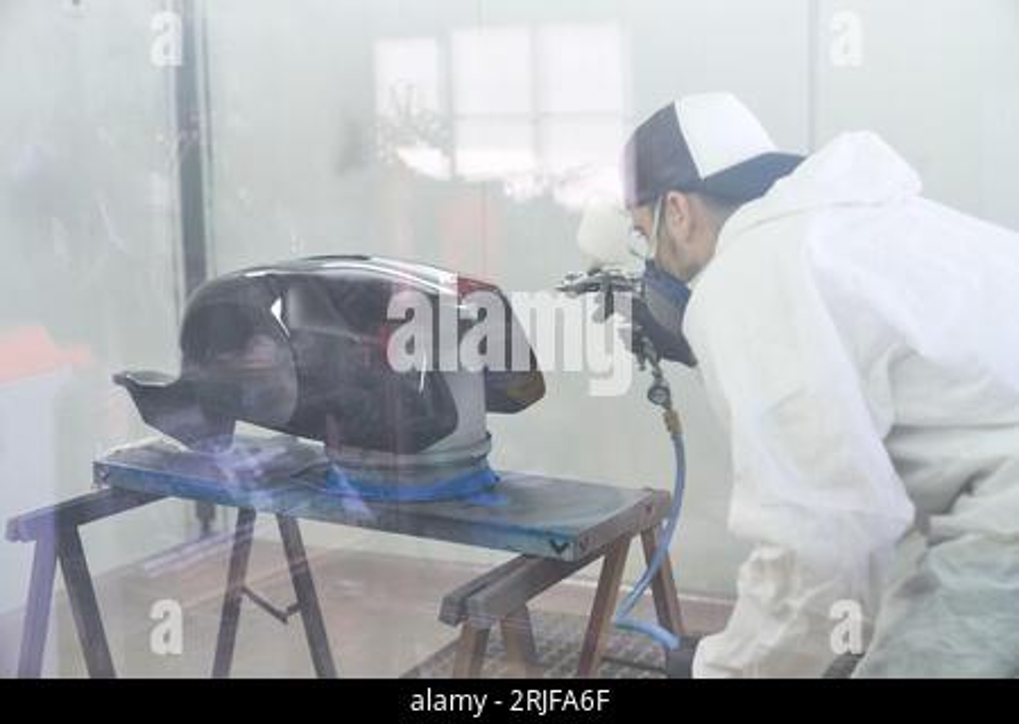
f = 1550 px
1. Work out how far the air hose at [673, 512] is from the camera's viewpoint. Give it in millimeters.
around 2223 mm
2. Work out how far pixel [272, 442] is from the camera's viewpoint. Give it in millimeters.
around 2317 mm
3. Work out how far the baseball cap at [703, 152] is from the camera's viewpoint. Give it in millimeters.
around 2081 mm
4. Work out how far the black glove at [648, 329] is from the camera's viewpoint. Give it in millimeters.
around 2183 mm
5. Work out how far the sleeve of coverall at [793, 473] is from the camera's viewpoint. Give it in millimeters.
around 1889 mm
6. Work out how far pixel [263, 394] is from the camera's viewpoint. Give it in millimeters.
around 2264 mm
